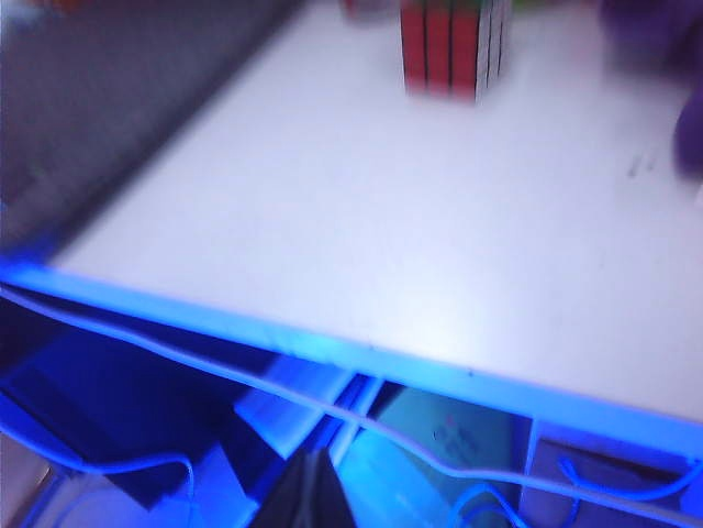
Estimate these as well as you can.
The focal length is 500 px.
- distance from the surface at column 419, row 354 to the surface at column 136, row 303?
- 158 mm
- If you stretched a string from the surface at column 293, row 205 straight to the surface at column 455, row 321, how long would it be?
- 129 mm
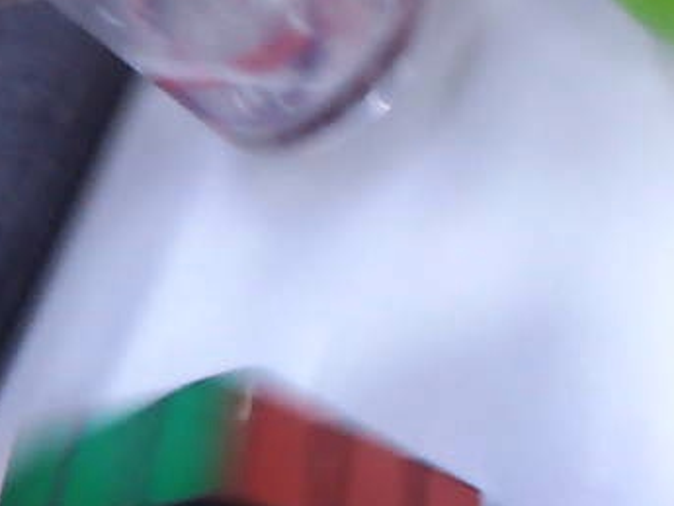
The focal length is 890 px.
- distance from the surface at column 403, row 421 to the surface at column 120, row 49?
- 107 mm
- If you stretched a string from the surface at column 471, row 204 straight to the surface at column 165, row 22, how long would it be?
- 79 mm
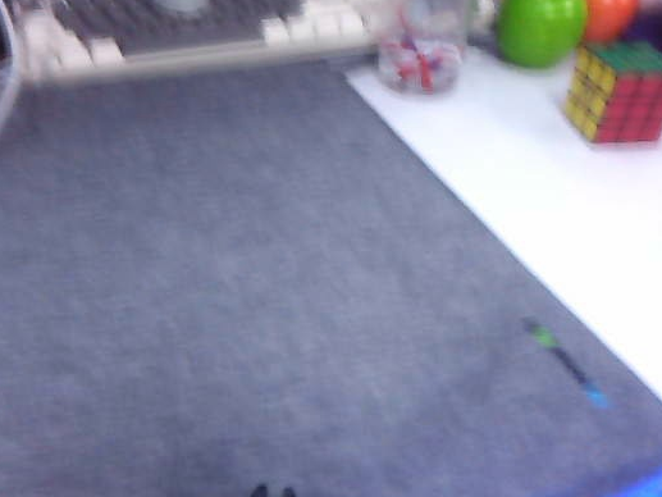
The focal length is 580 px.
- distance from the surface at column 500, row 460 to the surface at column 181, row 127?
- 296 mm
- If you stretched a string from the surface at column 619, row 489 straight to the surface at column 104, row 405, how long would it be?
- 198 mm
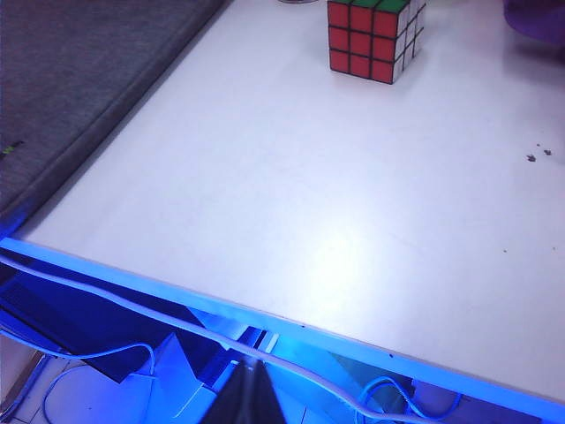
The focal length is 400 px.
- distance from the surface at column 317, row 204 to the surface at column 477, row 291?
- 103 mm
- If you stretched a string from the surface at column 546, row 336 straight to the surface at column 201, row 110, how long would it be?
- 283 mm
